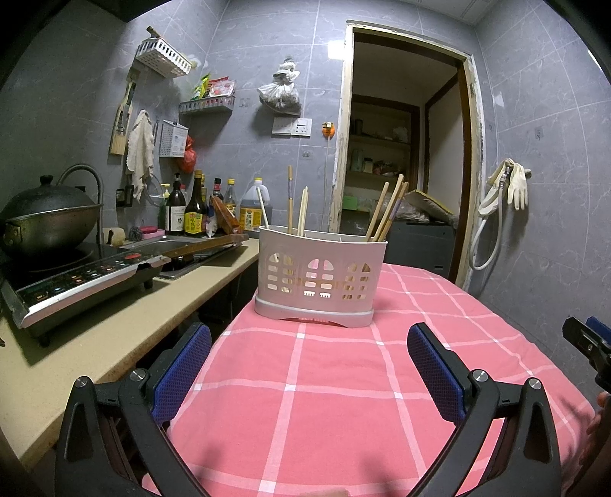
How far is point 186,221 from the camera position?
833 mm

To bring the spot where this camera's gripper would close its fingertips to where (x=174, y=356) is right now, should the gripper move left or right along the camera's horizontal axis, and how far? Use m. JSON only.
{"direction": "left", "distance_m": 0.053}

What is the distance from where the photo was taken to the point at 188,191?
98.3 cm

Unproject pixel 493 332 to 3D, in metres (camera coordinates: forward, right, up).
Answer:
(0.309, 0.338, -0.135)

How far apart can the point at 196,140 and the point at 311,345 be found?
1.126 meters

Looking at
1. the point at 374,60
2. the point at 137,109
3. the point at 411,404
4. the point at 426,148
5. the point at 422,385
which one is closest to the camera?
the point at 411,404

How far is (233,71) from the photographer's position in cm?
87.6

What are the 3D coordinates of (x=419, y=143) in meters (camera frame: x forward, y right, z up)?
(1.948, 1.116, 1.137)

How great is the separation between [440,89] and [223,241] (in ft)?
6.949

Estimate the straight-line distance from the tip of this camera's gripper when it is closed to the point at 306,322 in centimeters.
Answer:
21.3

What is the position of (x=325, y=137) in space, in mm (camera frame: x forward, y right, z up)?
(934, 79, 530)

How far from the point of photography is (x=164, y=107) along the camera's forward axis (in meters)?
0.728

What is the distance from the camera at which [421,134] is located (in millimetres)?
1910

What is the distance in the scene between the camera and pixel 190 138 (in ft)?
2.966

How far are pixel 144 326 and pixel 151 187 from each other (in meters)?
0.800

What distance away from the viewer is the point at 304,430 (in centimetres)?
14.9

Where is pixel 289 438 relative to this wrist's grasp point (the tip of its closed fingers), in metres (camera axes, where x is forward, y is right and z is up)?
(0.009, -0.013, -0.103)

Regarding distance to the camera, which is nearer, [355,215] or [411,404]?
[411,404]

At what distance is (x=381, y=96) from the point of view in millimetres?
1871

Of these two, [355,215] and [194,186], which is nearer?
[194,186]

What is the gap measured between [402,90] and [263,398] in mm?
2654

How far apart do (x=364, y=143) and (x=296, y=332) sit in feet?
7.481

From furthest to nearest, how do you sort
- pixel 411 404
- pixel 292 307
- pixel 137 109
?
pixel 137 109
pixel 292 307
pixel 411 404

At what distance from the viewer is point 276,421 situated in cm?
15.6

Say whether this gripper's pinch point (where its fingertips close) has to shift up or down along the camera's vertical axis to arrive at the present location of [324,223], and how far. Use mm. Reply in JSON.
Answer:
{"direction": "up", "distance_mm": 189}

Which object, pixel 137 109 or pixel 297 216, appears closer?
pixel 137 109

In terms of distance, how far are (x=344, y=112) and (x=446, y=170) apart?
111.3 cm
